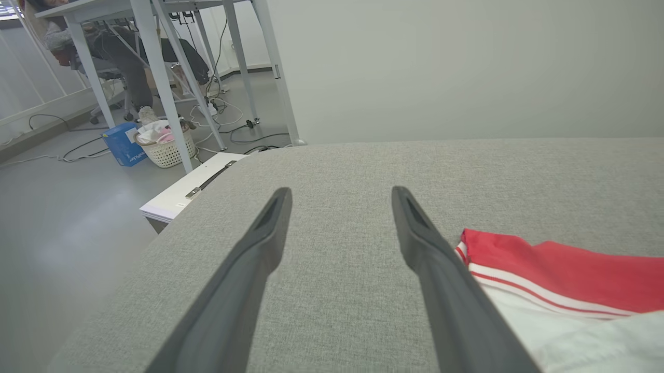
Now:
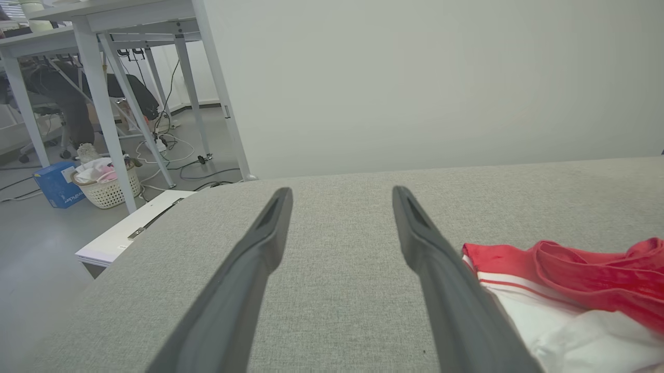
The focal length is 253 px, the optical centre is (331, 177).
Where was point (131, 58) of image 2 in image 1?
[182, 21]
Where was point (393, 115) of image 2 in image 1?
[466, 74]
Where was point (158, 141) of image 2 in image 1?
[210, 105]
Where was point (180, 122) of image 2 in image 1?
[229, 86]
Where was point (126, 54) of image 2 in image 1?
[177, 17]
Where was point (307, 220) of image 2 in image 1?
[371, 192]
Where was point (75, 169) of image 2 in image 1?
[137, 130]
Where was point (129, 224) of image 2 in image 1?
[186, 183]
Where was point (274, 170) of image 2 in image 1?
[324, 136]
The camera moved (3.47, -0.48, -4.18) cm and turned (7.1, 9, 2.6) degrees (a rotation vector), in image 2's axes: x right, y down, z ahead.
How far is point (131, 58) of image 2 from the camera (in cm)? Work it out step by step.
In image 1: (182, 21)
Lens distortion: too large to triangulate
Estimated depth: about 202.5 cm
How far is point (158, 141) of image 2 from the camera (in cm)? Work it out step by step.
In image 1: (210, 105)
Lens distortion: small
Without the rotation = (210, 105) rotated by (-7.1, -9, -2.6) degrees = (158, 140)
Disparity in y = 140 - 141 = -1 px, too small to triangulate
Estimated depth: about 183.3 cm
